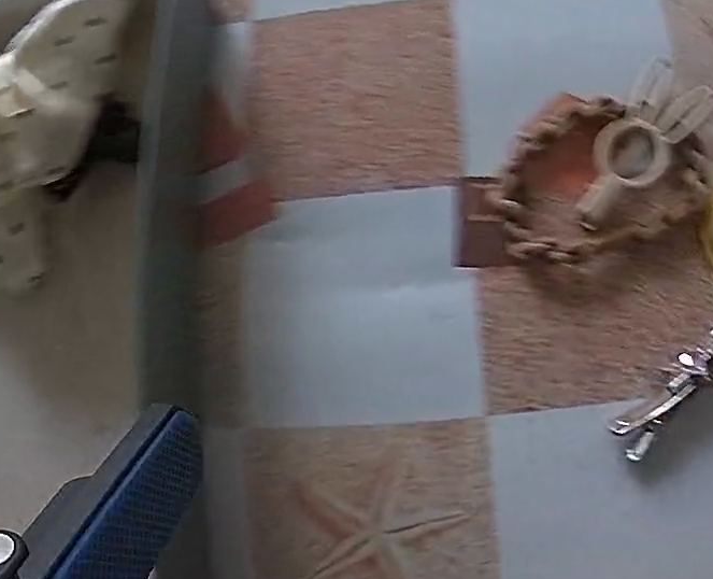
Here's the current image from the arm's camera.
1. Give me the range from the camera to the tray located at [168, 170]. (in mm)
175 mm
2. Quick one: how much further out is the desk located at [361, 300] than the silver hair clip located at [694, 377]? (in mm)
33 mm
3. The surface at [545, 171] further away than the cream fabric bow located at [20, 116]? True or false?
true
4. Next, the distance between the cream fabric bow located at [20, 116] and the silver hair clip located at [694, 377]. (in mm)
186 mm
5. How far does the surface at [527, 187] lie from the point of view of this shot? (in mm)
180 mm
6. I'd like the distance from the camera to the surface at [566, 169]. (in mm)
179 mm
